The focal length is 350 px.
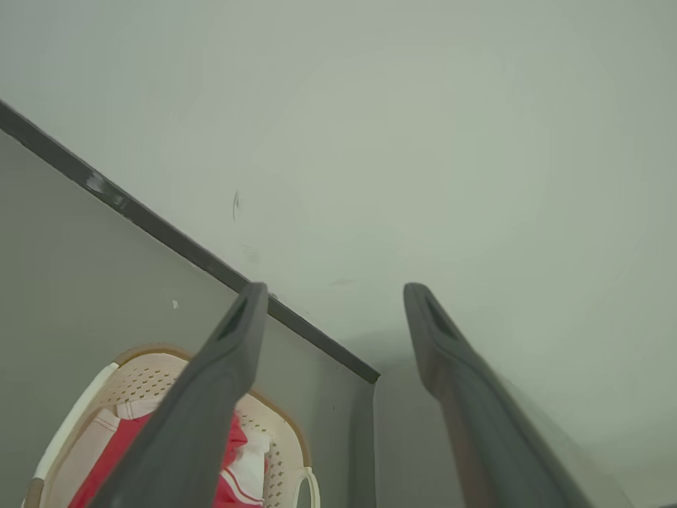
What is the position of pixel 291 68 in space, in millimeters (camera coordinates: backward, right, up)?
(-466, -64, 259)

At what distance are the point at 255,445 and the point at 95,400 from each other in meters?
0.218

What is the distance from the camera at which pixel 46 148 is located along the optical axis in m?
0.548

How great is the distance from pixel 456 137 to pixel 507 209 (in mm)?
162

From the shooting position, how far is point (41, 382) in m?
0.402

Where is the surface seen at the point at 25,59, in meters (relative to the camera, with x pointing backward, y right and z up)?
(-0.478, -0.467, 0.289)

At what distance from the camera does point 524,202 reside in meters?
0.562

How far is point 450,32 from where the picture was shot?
0.426 metres

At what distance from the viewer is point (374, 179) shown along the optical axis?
0.560 meters

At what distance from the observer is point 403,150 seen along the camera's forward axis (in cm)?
52.6

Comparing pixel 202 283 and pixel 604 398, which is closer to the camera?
pixel 202 283

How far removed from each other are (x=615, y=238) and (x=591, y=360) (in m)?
0.358

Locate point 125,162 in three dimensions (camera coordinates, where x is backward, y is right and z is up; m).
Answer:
(-0.572, -0.361, 0.155)

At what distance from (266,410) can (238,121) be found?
41.9 cm

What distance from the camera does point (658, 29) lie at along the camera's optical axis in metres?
0.400

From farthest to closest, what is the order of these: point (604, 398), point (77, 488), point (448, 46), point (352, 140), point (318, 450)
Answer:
point (604, 398), point (318, 450), point (352, 140), point (448, 46), point (77, 488)

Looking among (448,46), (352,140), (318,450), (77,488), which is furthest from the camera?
(318,450)

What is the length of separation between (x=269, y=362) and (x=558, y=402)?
30.69 inches

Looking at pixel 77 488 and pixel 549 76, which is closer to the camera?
pixel 77 488

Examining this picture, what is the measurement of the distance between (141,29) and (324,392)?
0.730m

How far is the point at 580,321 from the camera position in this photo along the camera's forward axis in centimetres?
71.0

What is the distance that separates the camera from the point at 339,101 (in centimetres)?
49.0

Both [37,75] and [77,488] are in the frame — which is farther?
[37,75]
